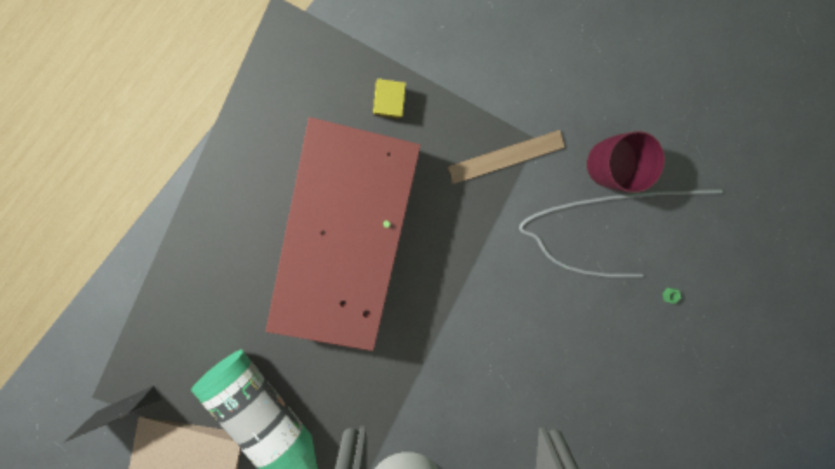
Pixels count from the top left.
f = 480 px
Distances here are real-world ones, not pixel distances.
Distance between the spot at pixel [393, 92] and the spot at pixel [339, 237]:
152 mm
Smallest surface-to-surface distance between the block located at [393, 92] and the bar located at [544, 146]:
72 mm
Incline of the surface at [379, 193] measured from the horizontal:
0°
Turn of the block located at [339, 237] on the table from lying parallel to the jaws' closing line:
77°
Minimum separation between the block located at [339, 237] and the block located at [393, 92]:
22 mm
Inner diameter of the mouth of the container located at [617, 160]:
59 mm
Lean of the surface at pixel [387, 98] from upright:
90°
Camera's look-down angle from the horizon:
79°
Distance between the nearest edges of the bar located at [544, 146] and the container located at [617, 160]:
31 mm
